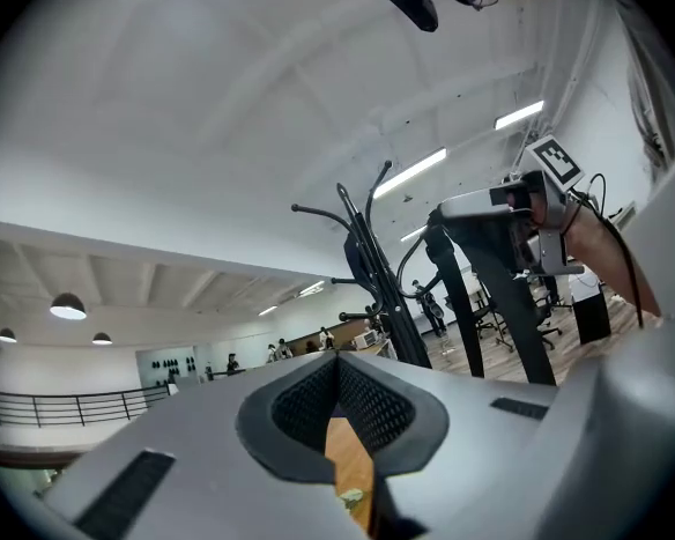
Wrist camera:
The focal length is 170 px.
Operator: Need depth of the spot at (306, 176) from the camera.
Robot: The depth is 2.559 m.
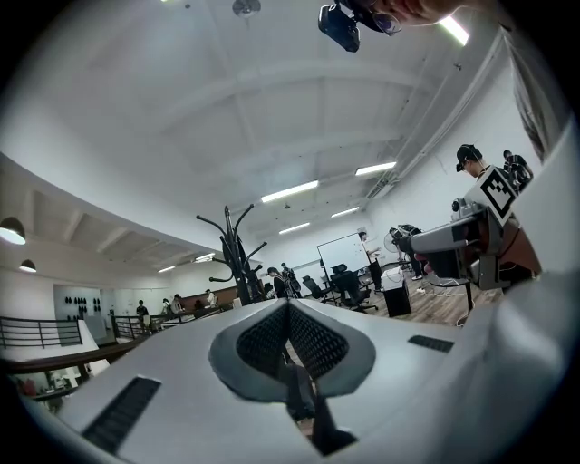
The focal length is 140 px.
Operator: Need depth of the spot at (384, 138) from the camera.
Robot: The depth is 2.742 m.
